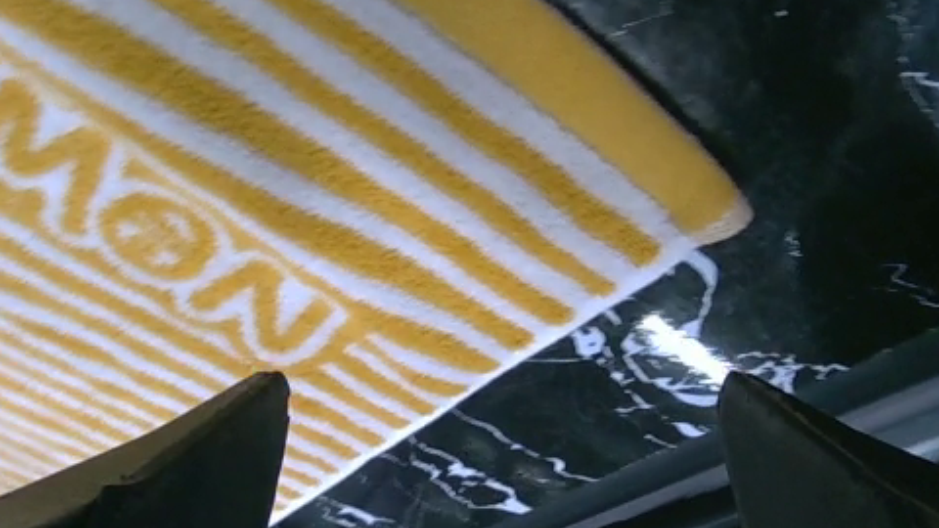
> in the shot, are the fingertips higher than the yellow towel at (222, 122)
no
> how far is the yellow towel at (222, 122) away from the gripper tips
8.8 centimeters
